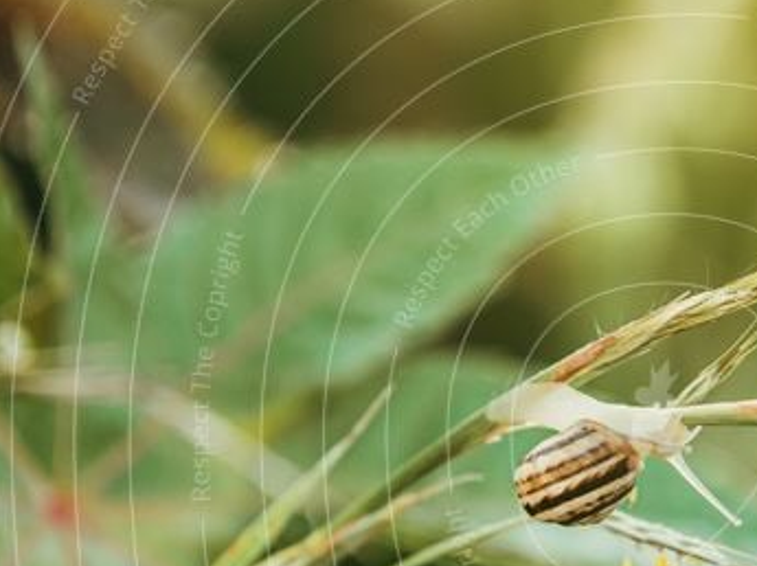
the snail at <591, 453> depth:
26.1 cm
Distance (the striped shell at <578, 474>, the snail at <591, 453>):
0.3 cm
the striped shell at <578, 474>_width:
1.4 cm
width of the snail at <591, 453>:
1.3 cm
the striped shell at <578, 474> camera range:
26.2 cm
